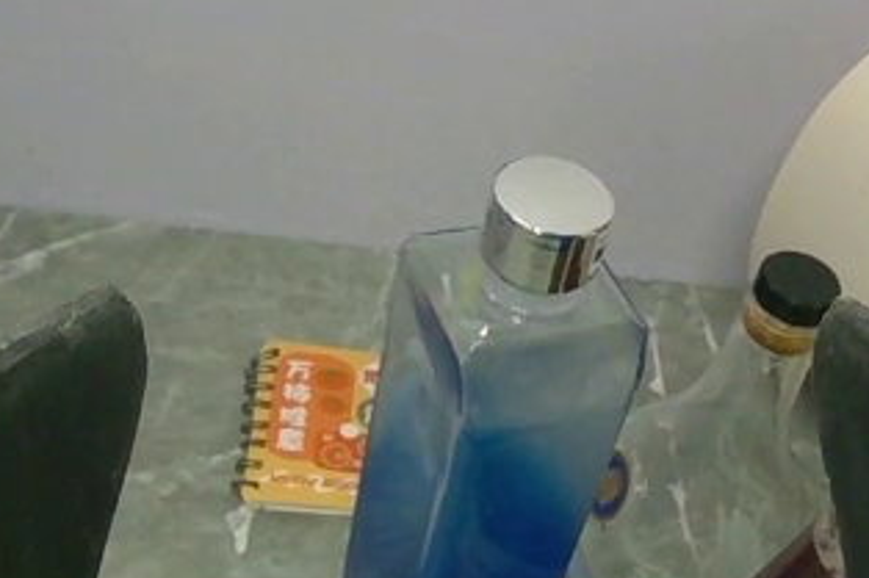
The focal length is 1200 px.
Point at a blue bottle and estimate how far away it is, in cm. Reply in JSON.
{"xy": [513, 355], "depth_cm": 32.8}
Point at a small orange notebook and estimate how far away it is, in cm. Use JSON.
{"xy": [308, 383], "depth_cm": 64.1}
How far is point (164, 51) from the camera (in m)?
0.665
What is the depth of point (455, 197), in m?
0.735
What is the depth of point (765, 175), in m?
0.733
